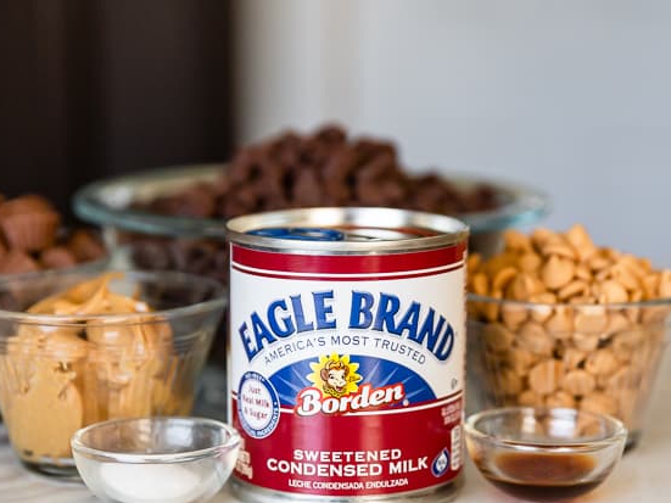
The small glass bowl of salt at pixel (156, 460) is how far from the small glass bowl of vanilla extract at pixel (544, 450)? 0.124 metres
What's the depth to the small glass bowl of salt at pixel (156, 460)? 0.565 metres
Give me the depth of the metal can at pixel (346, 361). 0.561 metres
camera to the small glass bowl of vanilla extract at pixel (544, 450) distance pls 0.576 metres
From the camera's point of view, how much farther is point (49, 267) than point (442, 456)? 0.105 metres
